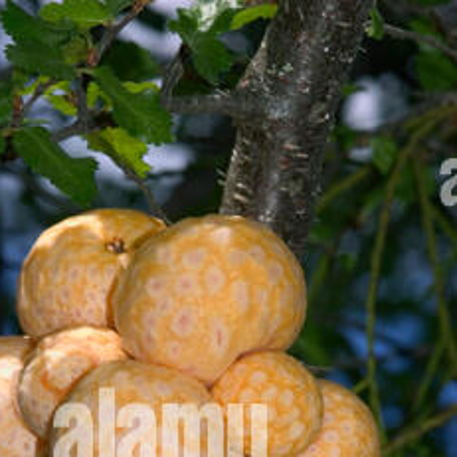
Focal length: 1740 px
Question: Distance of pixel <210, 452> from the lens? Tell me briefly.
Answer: Close to 267 mm.

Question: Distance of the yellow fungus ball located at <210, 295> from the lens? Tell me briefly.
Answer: Close to 269 mm.

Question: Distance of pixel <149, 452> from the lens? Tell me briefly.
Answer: Close to 264 mm.

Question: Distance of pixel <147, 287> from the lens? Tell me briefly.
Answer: Close to 270 mm.

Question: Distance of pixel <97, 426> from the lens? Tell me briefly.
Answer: Close to 265 mm.

